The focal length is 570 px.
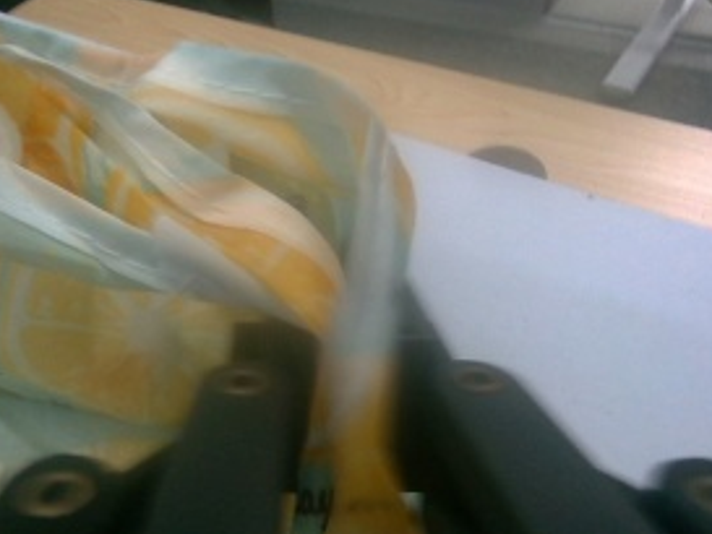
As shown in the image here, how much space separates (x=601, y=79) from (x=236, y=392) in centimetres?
149.6

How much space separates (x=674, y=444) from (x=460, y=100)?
244mm

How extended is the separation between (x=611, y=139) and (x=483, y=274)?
151 mm

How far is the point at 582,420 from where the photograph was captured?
22.6 cm

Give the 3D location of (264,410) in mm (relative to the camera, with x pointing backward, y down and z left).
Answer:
(-66, 17, 11)

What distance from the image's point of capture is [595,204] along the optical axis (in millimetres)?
299

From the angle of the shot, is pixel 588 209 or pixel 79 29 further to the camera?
pixel 79 29

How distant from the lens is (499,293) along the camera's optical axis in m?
0.262

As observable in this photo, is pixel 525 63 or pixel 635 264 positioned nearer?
pixel 635 264

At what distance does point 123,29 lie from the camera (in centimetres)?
49.7

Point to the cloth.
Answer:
(48, 248)

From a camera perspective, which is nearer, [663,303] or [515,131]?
[663,303]

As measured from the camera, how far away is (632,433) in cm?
22.3

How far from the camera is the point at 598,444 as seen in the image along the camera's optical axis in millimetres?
221

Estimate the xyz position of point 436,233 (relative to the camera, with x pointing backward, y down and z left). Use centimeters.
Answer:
(-28.4, -1.7, -3.8)

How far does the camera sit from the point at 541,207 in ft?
0.974

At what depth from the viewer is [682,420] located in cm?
22.7

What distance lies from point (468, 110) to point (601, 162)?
86 millimetres
